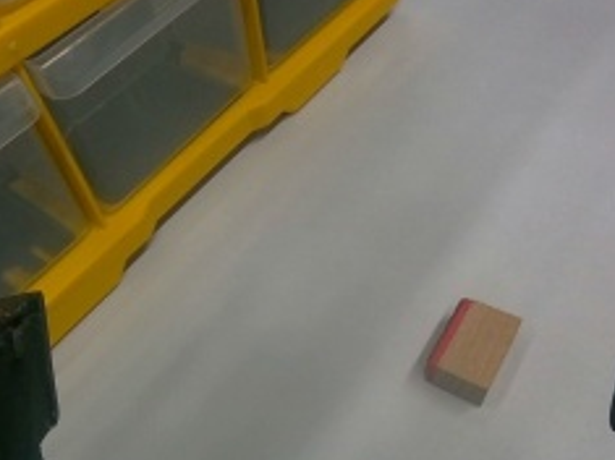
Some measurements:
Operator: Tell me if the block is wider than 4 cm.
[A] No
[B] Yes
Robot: A
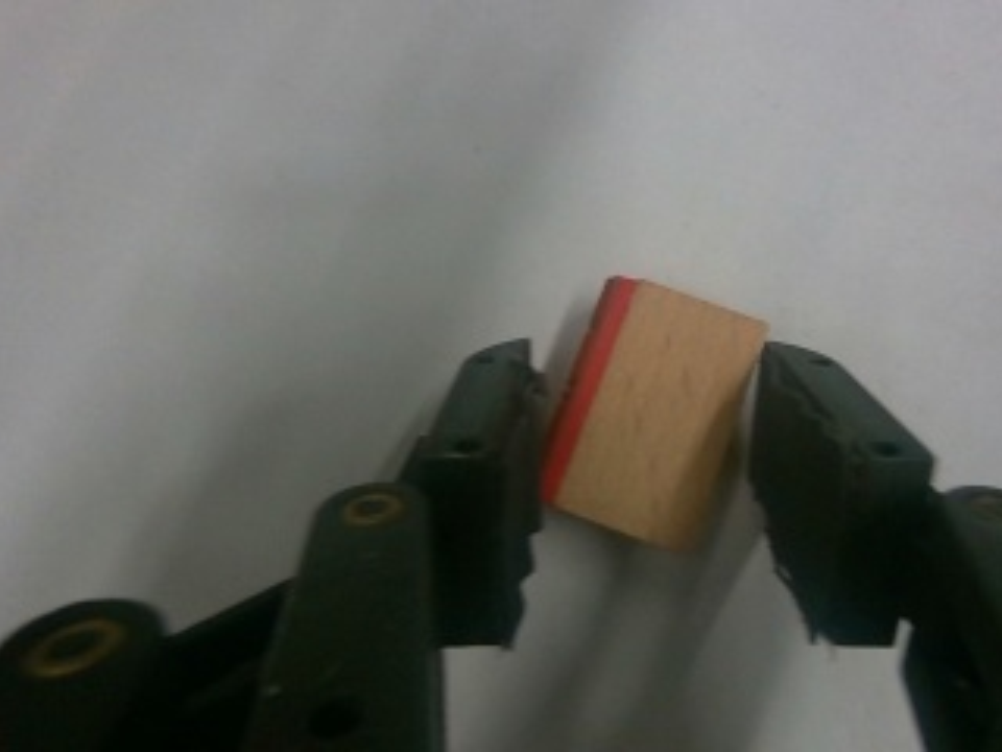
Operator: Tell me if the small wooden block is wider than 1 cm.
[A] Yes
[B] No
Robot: A
